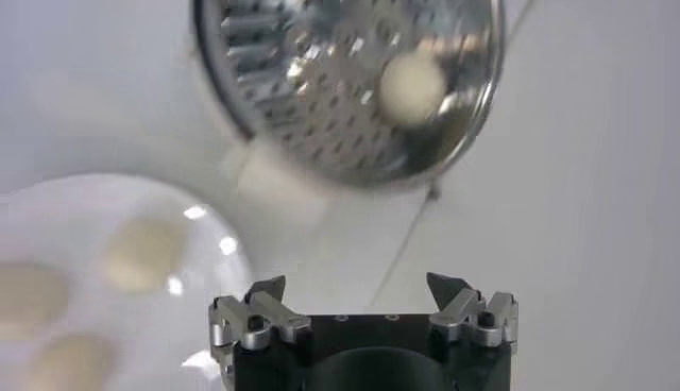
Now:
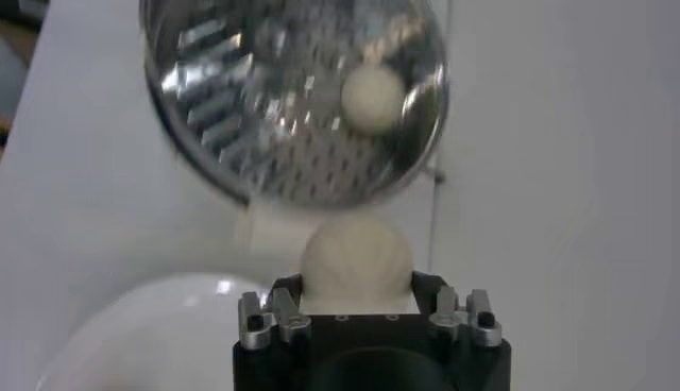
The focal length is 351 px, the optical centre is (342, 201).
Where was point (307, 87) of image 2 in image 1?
[354, 48]
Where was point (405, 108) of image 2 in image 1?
[438, 112]
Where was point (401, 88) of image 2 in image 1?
[442, 91]
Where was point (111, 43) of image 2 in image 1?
out of view
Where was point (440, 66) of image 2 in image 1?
[489, 85]
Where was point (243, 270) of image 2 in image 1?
[216, 203]
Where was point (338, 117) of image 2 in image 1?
[371, 92]
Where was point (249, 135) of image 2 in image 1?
[277, 70]
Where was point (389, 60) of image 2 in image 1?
[441, 60]
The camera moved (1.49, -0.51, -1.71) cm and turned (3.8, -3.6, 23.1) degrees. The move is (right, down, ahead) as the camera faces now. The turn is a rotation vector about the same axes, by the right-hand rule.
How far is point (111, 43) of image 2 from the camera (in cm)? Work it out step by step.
Same point in image 1: out of view, so can't triangulate
Estimated depth ≈ 43.7 cm
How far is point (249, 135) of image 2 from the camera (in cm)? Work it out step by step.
Same point in image 1: (277, 70)
Lens distortion: small
With the camera's turn undone = (277, 70) rotated by (-3.8, 3.6, -23.1) degrees = (260, 127)
Disparity in x = 260 - 249 = 11 px
Pixels from centre = 260 - 342 = -82 px
Depth = (focal length * move right - pixels from centre * move ahead) / disparity = (351 * 1.49 - (-82) * (-1.71)) / 11 = (522.99 - 140.22) / 11 = 382.77 / 11 = 34.8 cm
